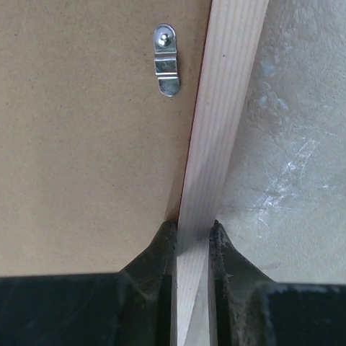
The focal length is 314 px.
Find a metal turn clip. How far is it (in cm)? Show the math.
Pixel: (165, 60)
Opposite edges: (163, 24), (169, 96)
Size in the image = sqrt((169 - 163)^2 + (96 - 24)^2) = 72 px
Physical size ≈ 2.4 cm
Depth = focal length * physical size / size in the image = 314 * 2.4 / 72 = 10.5 cm
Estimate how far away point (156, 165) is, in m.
0.133
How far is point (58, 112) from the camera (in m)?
0.122
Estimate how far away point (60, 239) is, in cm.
16.3
